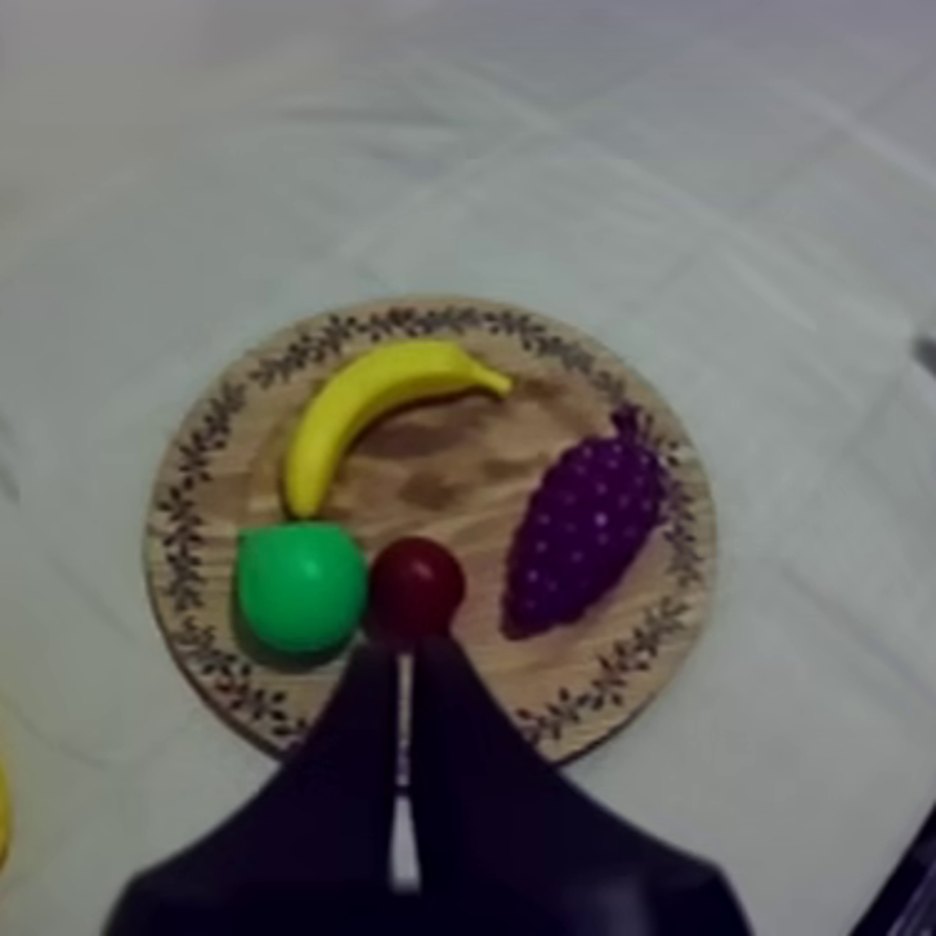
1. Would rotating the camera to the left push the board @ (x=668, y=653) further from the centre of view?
Yes
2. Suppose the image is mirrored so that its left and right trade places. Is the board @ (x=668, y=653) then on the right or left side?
Left
